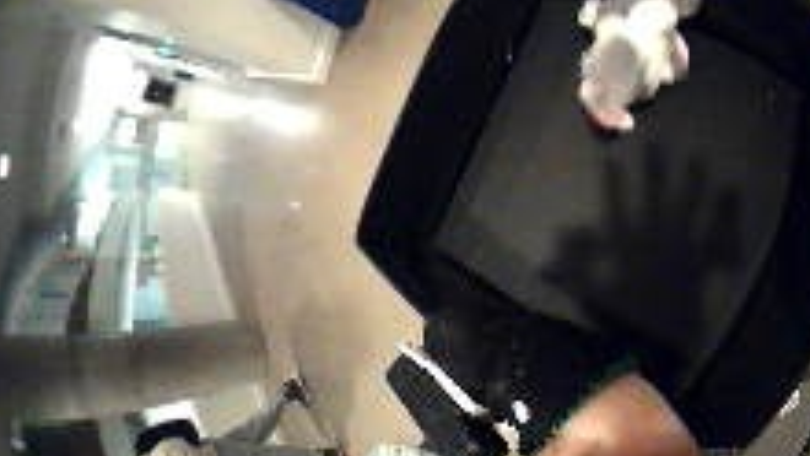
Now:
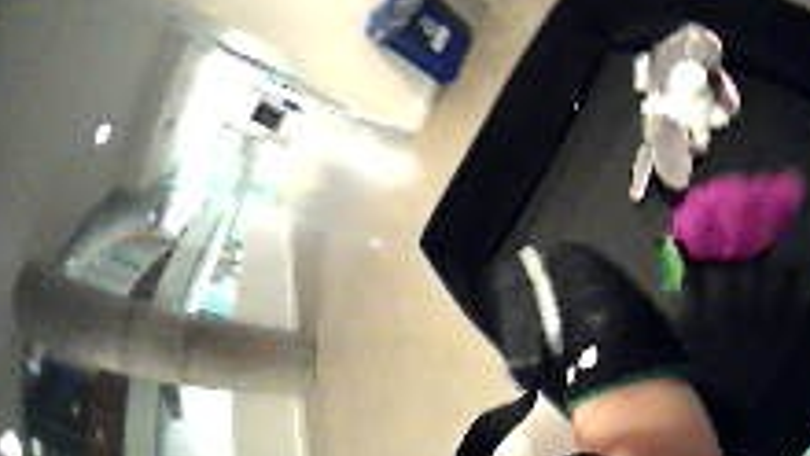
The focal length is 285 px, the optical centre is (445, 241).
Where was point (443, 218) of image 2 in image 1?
[369, 189]
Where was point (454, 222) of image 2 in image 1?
[382, 191]
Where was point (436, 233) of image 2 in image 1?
[363, 207]
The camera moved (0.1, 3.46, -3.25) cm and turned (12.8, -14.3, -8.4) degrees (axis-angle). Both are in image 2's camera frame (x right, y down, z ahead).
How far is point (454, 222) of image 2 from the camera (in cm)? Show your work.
Match in image 1: (382, 191)
Lens distortion: small
With the camera's turn undone = (382, 191) rotated by (-12.8, 14.3, 8.4) degrees = (458, 252)
Shift in y = 252 - 222 = 30 px
Pixels from centre = 252 - 241 = 11 px
Depth = (focal length * move down - pixels from centre * move ahead) / shift = (285 * 3.46 - 11 * (-3.25)) / 30 = (986.1 - (-35.75)) / 30 = 1021.85 / 30 = 34.1 cm
